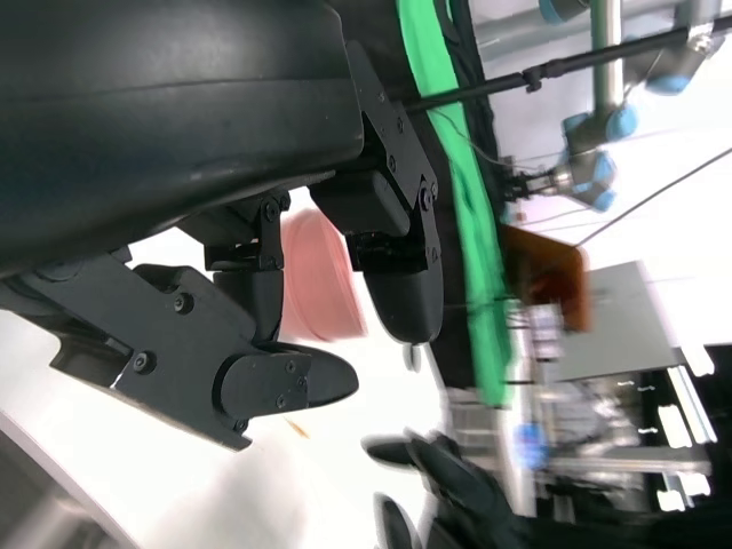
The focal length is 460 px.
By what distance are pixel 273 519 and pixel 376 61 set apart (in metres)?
0.740

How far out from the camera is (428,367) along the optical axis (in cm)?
87.3

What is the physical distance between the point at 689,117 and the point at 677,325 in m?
0.954

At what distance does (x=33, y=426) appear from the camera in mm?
213

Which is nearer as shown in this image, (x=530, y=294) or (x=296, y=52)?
(x=296, y=52)

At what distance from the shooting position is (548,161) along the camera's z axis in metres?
2.036

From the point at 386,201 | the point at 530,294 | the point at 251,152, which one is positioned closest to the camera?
the point at 251,152

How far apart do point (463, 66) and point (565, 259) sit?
0.542 meters

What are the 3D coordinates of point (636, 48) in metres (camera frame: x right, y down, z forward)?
(0.438, -0.375, 0.743)

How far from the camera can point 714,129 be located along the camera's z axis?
1669mm

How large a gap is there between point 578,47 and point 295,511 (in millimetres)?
1949

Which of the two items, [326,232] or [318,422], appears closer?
[326,232]

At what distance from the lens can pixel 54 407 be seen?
0.223 m

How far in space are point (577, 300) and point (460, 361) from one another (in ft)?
1.110

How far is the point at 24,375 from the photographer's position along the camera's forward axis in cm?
21.2

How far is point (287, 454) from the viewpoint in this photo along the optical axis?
0.407 meters

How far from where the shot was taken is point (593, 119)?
120.5cm

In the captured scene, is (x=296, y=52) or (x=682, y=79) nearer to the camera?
(x=296, y=52)

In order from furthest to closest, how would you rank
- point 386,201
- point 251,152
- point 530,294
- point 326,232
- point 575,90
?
1. point 575,90
2. point 530,294
3. point 326,232
4. point 386,201
5. point 251,152

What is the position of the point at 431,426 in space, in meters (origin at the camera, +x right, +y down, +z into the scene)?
(0.110, 0.280, 0.835)

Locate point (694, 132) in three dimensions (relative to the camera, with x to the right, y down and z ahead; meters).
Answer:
(1.215, -0.537, 1.690)

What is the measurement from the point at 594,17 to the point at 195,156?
56.15 inches

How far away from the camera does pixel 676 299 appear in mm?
2026
